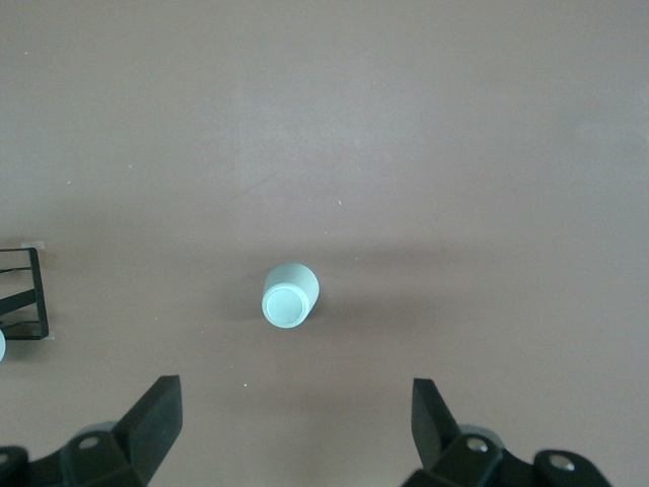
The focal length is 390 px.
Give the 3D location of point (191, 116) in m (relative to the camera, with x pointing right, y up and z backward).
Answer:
(-0.179, 0.170, -0.516)

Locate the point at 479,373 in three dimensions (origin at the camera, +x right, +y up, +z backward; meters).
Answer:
(0.220, -0.186, -0.564)

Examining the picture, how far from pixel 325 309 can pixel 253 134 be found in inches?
10.16

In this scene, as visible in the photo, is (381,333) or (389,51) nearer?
(389,51)

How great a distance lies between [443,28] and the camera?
1.627 ft

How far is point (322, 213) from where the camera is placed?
1.748ft

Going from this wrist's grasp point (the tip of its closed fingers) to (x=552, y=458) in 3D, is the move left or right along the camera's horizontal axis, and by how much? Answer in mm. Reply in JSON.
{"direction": "right", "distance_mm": 68}

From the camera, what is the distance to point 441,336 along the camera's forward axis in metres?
0.557

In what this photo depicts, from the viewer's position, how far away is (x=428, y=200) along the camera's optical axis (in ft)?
1.734

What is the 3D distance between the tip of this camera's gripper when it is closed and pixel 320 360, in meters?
0.414

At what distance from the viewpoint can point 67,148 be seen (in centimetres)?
52.3

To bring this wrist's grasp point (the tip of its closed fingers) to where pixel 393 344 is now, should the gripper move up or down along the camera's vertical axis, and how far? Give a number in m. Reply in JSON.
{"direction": "down", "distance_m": 0.082}

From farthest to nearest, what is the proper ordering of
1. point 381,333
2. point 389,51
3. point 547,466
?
1. point 381,333
2. point 389,51
3. point 547,466

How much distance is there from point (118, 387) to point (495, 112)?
65.5cm

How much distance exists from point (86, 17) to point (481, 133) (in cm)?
53.2

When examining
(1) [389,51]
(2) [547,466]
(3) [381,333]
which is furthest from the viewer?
(3) [381,333]

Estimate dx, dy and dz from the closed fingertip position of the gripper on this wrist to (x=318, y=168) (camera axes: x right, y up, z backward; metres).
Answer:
(0.000, 0.161, -0.360)

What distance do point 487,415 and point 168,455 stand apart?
48.1 cm

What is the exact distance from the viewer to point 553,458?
9.8 cm

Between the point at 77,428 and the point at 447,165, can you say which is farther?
the point at 77,428

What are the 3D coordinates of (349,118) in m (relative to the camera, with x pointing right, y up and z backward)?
(0.029, 0.166, -0.514)

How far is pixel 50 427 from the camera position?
58.4 centimetres

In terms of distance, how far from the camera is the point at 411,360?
1.846 feet

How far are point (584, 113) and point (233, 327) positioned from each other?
0.554m

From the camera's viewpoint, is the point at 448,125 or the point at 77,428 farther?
the point at 77,428

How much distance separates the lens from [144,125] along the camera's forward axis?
51.8 centimetres
